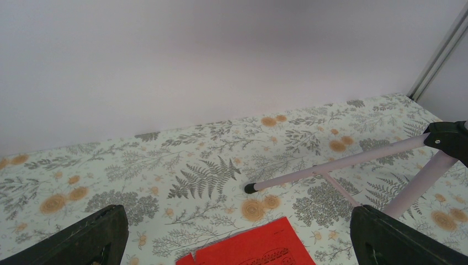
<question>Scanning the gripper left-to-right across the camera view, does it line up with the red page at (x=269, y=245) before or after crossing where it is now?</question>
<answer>After</answer>
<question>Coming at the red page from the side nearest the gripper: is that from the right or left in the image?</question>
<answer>Left</answer>
